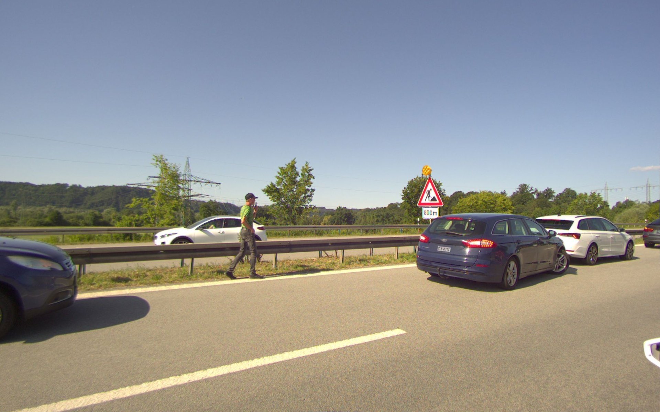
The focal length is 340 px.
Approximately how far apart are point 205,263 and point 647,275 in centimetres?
1136

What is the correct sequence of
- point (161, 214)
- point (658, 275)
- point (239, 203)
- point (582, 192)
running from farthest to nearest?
point (582, 192) > point (161, 214) > point (658, 275) > point (239, 203)

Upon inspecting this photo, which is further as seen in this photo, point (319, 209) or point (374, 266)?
point (319, 209)

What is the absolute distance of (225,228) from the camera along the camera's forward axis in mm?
13538

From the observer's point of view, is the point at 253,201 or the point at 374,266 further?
the point at 374,266

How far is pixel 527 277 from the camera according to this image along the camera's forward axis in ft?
25.0

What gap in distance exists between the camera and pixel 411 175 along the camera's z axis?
44285 mm

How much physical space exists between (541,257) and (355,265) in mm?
4316

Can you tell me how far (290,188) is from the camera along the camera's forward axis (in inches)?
1201

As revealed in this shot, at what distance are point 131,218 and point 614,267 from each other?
23.3m

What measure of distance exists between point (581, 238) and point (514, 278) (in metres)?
4.17

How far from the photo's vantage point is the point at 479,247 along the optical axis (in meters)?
6.28

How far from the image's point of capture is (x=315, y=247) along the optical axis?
8.71m

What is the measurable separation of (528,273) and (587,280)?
114cm

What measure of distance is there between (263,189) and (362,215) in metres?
8.98

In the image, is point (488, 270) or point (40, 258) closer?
point (40, 258)

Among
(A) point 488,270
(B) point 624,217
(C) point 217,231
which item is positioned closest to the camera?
(A) point 488,270

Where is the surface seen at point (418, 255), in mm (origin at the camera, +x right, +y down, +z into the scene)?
(1809, 955, 7131)

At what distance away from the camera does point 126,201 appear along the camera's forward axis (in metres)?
21.4

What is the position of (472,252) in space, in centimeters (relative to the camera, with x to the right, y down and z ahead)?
(261, 79, 630)

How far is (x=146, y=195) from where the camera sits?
886 inches

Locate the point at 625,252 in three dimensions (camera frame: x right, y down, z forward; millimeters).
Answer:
(10036, 1465, 11582)

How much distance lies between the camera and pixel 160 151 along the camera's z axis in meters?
23.5
